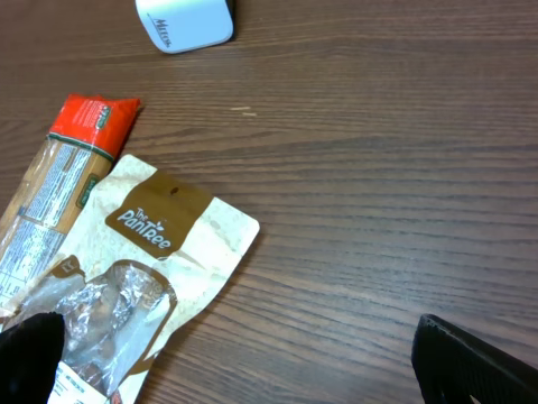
gripper pushed 7 centimeters where it points... still short of the crinkled packet located at (155, 246)? Yes or no?
Yes

what's the side-to-side gap from the fingers to the crinkled packet located at (155, 246)
Use cm.
Left: 6.2 centimeters

